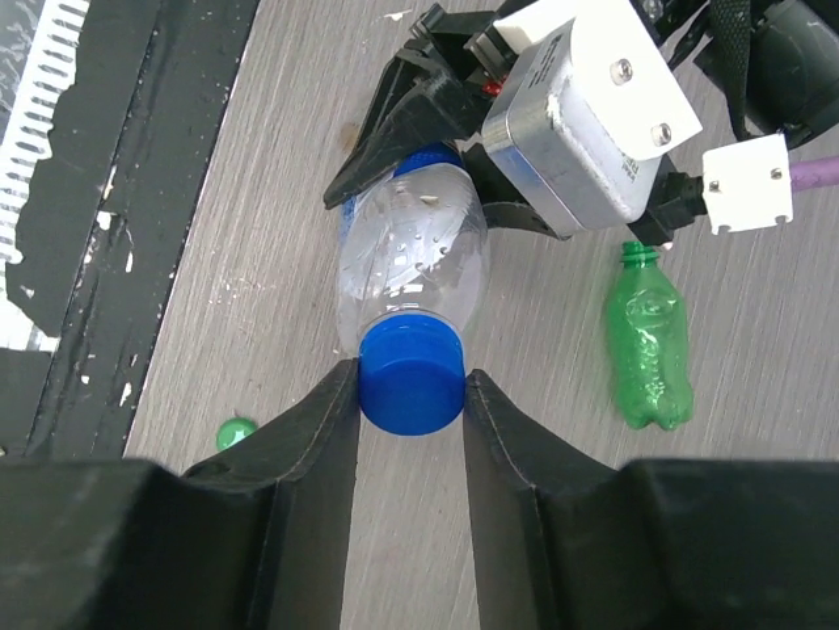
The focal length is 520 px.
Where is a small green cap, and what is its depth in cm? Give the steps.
Pixel: (636, 256)
Endpoints: (623, 254), (658, 254)
Apparent size = 658 - 623 = 35 px
True size: about 2.8 cm
Depth = focal length * true size / apparent size = 520 * 2.8 / 35 = 41.6 cm
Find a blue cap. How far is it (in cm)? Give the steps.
Pixel: (412, 373)
Endpoints: (412, 314), (412, 435)
Apparent size = 435 - 314 = 121 px
True size: about 3.3 cm
Depth = focal length * true size / apparent size = 520 * 3.3 / 121 = 14.2 cm
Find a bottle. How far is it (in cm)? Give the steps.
Pixel: (414, 252)
Endpoints: (337, 282), (481, 295)
Apparent size = sqrt((481 - 337)^2 + (295 - 282)^2) = 145 px
True size: about 5.2 cm
Depth = focal length * true size / apparent size = 520 * 5.2 / 145 = 18.6 cm
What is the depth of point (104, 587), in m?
0.037
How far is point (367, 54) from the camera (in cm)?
40.0
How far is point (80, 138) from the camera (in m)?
0.354
